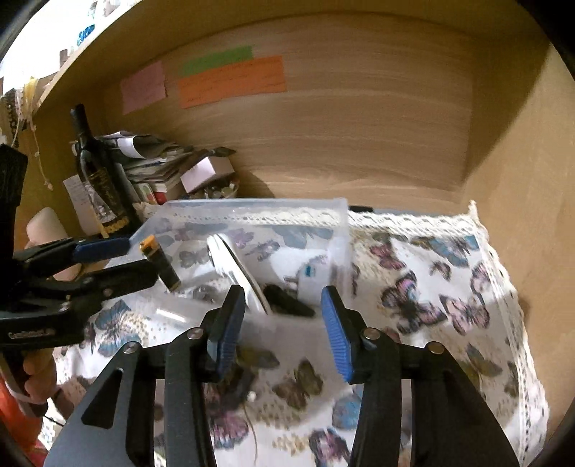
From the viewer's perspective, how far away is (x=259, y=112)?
1.064 ft

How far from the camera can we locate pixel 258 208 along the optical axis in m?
0.276

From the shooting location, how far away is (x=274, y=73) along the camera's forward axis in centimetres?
27.6

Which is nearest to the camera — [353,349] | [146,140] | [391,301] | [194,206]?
[353,349]

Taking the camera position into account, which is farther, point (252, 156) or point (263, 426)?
point (252, 156)

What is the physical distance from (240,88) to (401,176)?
30.8 centimetres

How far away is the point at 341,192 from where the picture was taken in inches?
14.92

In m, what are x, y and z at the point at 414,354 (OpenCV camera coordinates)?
(0.051, 0.045, 0.066)

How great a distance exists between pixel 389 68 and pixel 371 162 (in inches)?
6.39

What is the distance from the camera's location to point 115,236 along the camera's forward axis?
317 mm

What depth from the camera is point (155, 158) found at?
32.3 centimetres

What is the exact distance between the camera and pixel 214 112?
33.8cm

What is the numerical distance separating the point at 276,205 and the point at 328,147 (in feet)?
0.502

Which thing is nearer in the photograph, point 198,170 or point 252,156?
point 198,170

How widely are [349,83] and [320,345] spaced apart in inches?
13.49

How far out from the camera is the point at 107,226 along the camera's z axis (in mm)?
305

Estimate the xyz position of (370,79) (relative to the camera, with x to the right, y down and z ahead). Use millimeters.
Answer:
(131, -234, 247)
